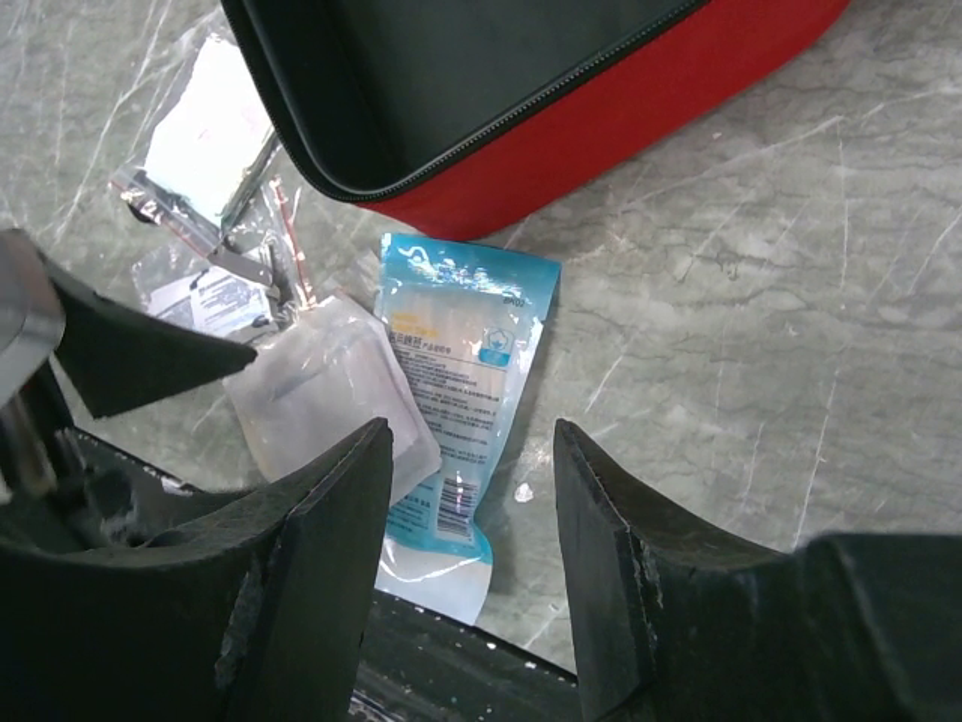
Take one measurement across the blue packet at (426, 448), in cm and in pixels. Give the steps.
Physical span ≈ 17.5 cm
Edge pixels: (394, 593), (473, 245)
Apparent span = √((473 - 394)² + (593 - 245)²) = 357 px
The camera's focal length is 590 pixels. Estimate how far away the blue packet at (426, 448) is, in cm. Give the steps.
Depth = focal length · physical span / apparent span = 590 · 17.5 / 357 = 28.9 cm
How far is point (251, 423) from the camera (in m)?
0.330
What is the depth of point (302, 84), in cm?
24.7
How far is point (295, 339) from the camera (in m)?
0.325
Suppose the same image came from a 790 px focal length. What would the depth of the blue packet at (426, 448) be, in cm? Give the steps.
Depth = focal length · physical span / apparent span = 790 · 17.5 / 357 = 38.7 cm
